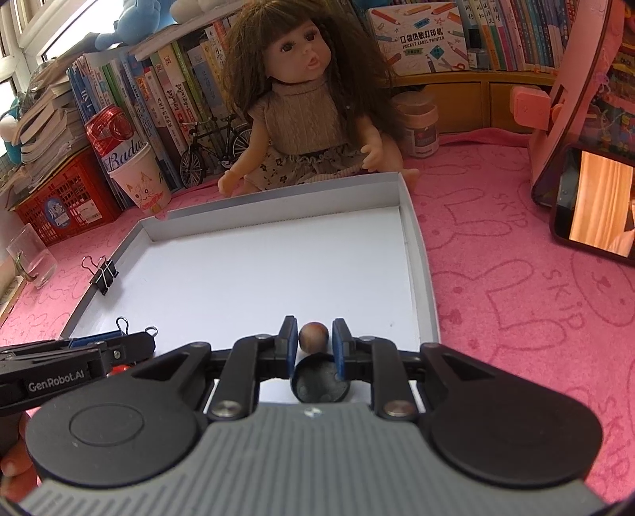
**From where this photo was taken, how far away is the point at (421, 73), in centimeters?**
30.7 centimeters, roughly.

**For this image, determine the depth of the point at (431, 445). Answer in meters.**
I'd estimate 0.044 meters.

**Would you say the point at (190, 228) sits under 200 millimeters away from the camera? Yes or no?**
No.

